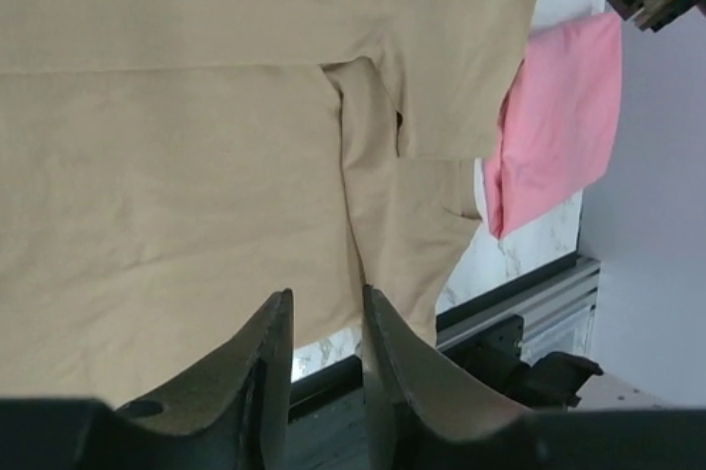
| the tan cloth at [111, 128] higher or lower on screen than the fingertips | higher |
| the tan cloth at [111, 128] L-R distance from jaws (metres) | left by 0.133 |
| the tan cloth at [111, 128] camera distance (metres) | 0.345 |
